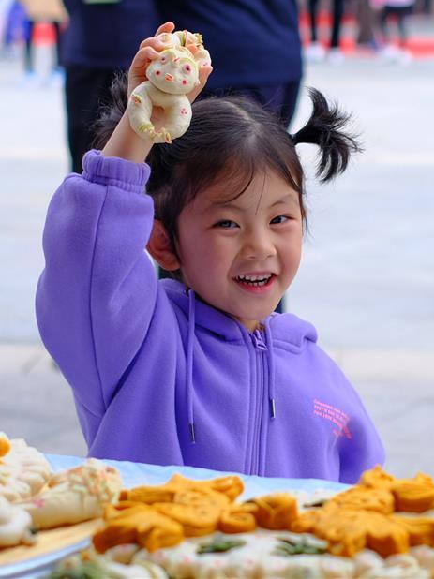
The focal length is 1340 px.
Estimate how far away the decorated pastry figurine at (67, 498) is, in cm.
134.4
